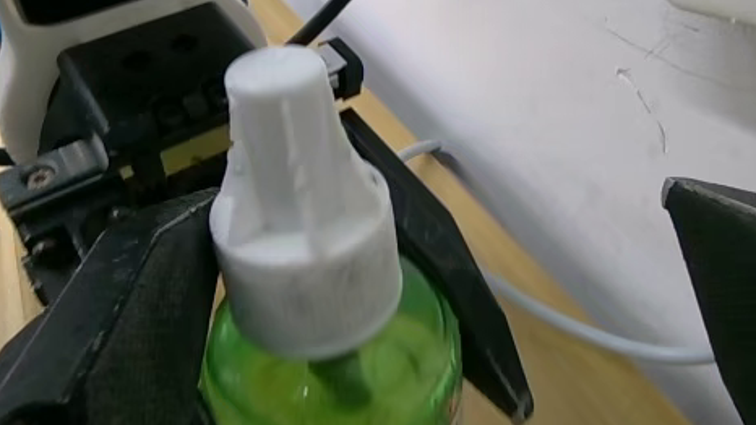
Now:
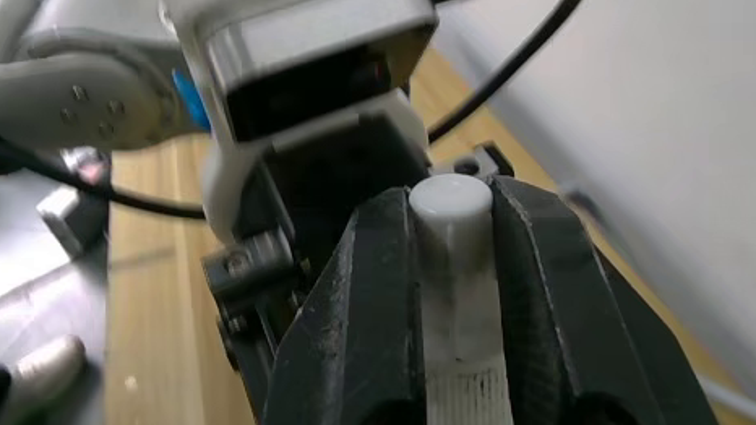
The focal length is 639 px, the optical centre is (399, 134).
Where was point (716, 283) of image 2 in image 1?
[571, 224]
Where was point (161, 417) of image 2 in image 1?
out of view
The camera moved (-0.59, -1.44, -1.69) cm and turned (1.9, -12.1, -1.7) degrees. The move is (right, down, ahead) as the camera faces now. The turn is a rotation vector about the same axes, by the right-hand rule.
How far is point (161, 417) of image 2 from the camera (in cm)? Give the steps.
Same point in image 1: out of view, so can't triangulate
Depth ≈ 34.1 cm
